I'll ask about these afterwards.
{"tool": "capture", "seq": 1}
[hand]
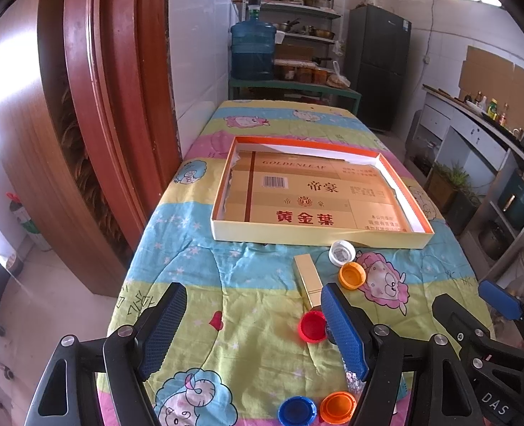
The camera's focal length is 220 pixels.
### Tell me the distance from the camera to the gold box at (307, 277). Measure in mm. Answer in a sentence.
In camera coordinates, the gold box at (307, 277) has a depth of 209 millimetres.

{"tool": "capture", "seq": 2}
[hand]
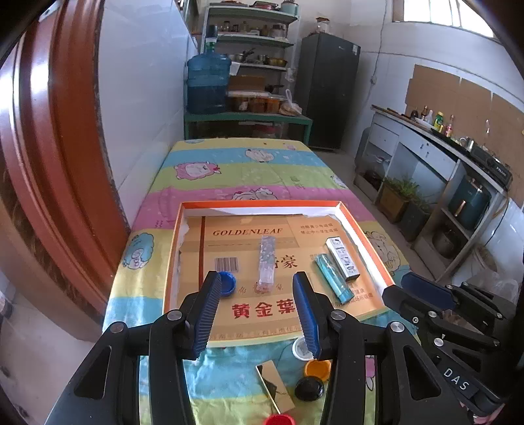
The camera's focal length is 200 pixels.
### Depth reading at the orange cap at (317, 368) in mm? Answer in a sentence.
Relative to the camera, the orange cap at (317, 368) sits at a depth of 172 millimetres.

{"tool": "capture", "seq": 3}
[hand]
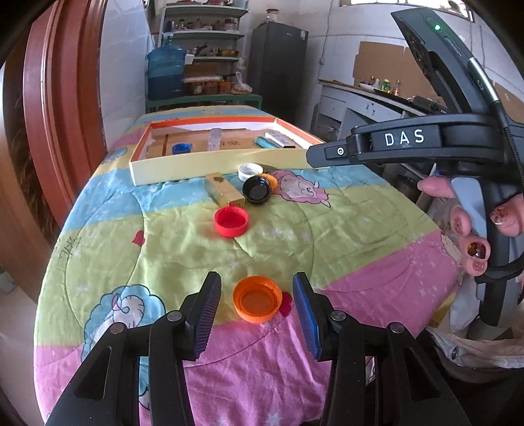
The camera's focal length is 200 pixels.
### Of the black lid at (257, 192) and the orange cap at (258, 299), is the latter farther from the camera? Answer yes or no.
No.

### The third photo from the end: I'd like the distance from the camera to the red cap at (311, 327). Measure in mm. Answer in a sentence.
From where the picture was taken, the red cap at (311, 327) is about 177 millimetres away.

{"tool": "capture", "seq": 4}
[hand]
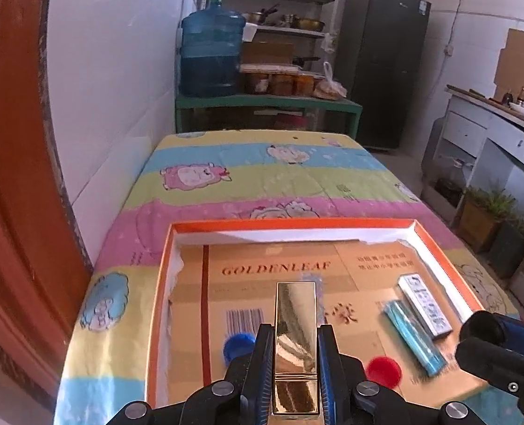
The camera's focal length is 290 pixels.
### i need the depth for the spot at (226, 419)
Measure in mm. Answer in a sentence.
The camera sees the spot at (226, 419) at a depth of 66 millimetres.

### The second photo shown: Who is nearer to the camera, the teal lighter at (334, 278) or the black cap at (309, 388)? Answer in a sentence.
When the teal lighter at (334, 278) and the black cap at (309, 388) are compared by distance to the camera, the closer is the black cap.

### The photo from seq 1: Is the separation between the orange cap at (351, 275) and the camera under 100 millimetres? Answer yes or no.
No.

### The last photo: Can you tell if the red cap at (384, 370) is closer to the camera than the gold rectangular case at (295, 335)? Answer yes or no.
No.

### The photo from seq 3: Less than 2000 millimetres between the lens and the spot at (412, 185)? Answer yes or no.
Yes.

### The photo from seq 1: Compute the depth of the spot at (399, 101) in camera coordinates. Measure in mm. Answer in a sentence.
From the lens, the spot at (399, 101) is about 1962 millimetres away.

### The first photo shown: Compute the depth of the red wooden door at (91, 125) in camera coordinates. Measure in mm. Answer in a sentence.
In camera coordinates, the red wooden door at (91, 125) has a depth of 247 millimetres.

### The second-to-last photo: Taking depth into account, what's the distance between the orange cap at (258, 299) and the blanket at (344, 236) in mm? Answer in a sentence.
The distance from the orange cap at (258, 299) to the blanket at (344, 236) is 111 millimetres.

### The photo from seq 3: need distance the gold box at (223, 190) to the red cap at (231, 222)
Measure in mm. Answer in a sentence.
The segment joining the gold box at (223, 190) and the red cap at (231, 222) has a length of 36 millimetres.

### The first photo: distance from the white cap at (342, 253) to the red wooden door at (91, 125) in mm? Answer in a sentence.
The real-world distance between the white cap at (342, 253) and the red wooden door at (91, 125) is approximately 402 millimetres.

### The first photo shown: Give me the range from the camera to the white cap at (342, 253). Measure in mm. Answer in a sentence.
Relative to the camera, the white cap at (342, 253) sits at a depth of 245 millimetres.

